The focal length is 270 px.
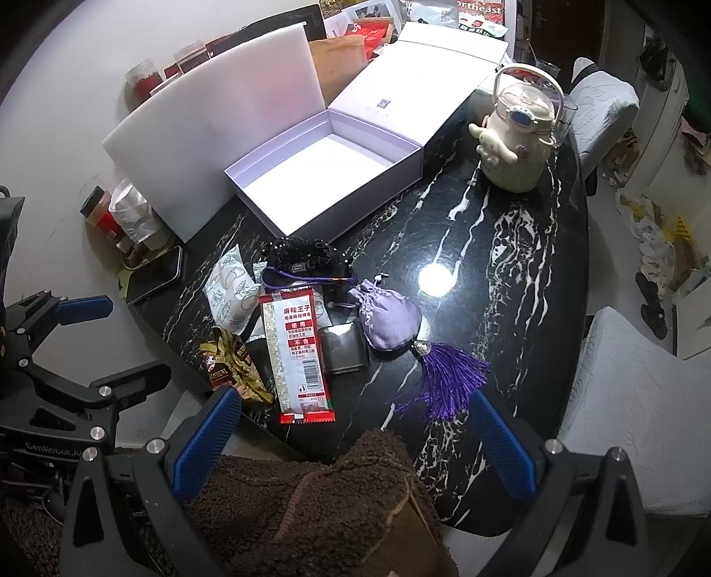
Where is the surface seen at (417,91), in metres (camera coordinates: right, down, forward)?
(0.099, -0.329, 0.313)

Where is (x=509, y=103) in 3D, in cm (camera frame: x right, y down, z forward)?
(20.1, -26.0, 23.3)

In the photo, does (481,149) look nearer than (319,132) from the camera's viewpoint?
Yes

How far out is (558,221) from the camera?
313mm

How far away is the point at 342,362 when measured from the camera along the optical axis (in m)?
0.250

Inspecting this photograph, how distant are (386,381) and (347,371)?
45 mm

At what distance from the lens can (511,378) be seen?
248mm

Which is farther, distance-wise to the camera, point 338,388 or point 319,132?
point 319,132

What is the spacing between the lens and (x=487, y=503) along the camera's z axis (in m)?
0.200

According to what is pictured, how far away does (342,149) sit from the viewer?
430mm

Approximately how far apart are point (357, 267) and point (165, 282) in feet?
1.026

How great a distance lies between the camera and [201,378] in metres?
0.306

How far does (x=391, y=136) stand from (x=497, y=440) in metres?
0.408

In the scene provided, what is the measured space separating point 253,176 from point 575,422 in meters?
0.859

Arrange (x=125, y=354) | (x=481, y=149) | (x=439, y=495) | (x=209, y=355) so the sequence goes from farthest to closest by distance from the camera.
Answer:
(x=125, y=354) > (x=481, y=149) > (x=209, y=355) > (x=439, y=495)

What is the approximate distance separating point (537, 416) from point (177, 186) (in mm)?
574

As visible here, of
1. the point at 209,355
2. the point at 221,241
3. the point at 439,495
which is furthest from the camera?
the point at 221,241

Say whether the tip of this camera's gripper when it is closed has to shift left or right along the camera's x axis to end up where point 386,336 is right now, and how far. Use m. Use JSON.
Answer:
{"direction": "right", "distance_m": 0.031}

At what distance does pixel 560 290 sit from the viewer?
27.5cm

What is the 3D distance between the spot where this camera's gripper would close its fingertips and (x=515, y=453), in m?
0.082

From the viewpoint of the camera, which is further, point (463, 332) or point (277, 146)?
point (277, 146)

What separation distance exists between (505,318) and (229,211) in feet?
1.461

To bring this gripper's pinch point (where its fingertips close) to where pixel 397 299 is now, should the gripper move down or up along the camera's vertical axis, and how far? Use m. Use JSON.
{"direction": "up", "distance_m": 0.043}

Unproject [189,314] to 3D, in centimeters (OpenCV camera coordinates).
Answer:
(-23.7, 1.1, 34.6)

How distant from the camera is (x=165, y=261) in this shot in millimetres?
386

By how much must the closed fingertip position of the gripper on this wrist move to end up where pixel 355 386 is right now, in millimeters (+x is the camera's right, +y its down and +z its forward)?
(2, 46, 145)

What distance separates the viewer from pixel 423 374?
266 millimetres
